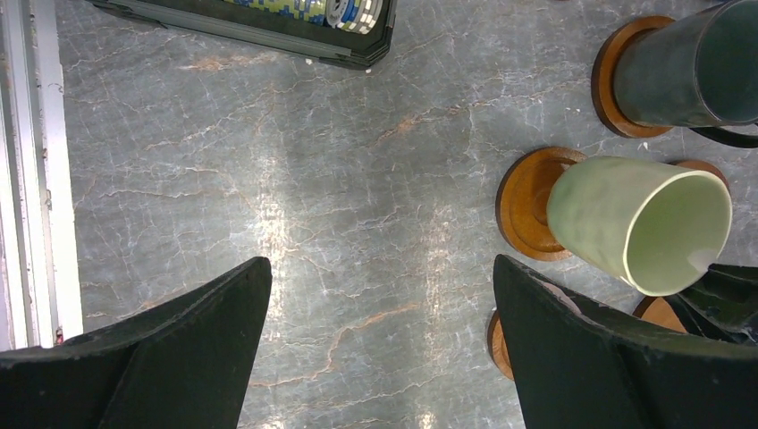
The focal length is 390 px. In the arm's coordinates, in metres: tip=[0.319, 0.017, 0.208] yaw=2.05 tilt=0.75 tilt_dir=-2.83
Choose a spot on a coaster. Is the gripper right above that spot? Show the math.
Coaster: at (527, 214)
Where the gripper would land: (347, 205)
Gap right in the picture ≈ 0.168 m
Gap up in the picture ≈ -0.013 m
Picture right, in the arm's axes = (cos(yaw), sin(yaw)) = (cos(2.05), sin(2.05)) = (-0.461, 0.887)
Picture up, in the arm's axes = (-sin(yaw), cos(yaw)) = (-0.887, -0.461)
Move = gap right · picture right + gap up · picture up = 0.168 · (-0.461, 0.887) + (-0.013) · (-0.887, -0.461) = (-0.066, 0.155) m
Goal = tip + move = (0.319, 0.017) + (-0.066, 0.155) = (0.253, 0.172) m
Length of the move = √((-0.066)² + 0.155²) = 0.168 m
Lined up (within 0.02 m)? 0.168 ≥ 0.02, so no
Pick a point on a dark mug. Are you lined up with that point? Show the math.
Dark mug: at (679, 67)
Where the gripper would land: (347, 205)
Gap right in the picture ≈ 0.242 m
Gap up in the picture ≈ 0.106 m
Picture right, in the arm's axes = (cos(yaw), sin(yaw)) = (cos(2.05), sin(2.05)) = (-0.461, 0.887)
Picture up, in the arm's axes = (-sin(yaw), cos(yaw)) = (-0.887, -0.461)
Move = gap right · picture right + gap up · picture up = 0.242 · (-0.461, 0.887) + 0.106 · (-0.887, -0.461) = (-0.206, 0.166) m
Goal = tip + move = (0.319, 0.017) + (-0.206, 0.166) = (0.113, 0.183) m
Length of the move = √((-0.206)² + 0.166²) = 0.265 m
Lined up (within 0.02 m)? 0.265 ≥ 0.02, so no
